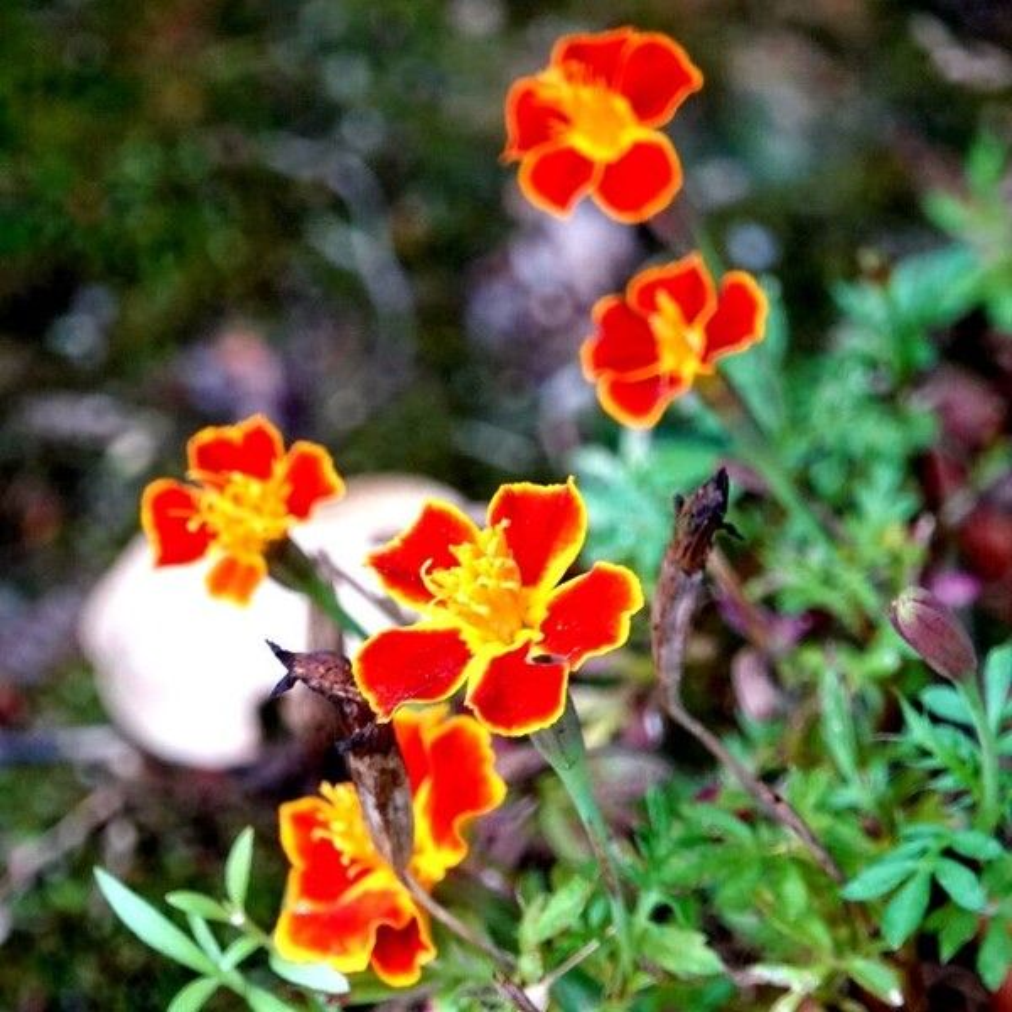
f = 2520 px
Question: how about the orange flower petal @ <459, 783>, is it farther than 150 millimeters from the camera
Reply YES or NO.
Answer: YES.

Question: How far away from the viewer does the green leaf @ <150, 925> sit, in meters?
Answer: 0.244 meters.

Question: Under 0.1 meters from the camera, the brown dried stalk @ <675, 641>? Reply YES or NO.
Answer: NO.

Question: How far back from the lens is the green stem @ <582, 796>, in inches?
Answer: 9.2 inches.

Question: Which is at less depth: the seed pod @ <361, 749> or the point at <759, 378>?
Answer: The seed pod @ <361, 749>.

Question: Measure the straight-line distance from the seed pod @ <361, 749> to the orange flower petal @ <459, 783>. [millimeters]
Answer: 25 millimeters.

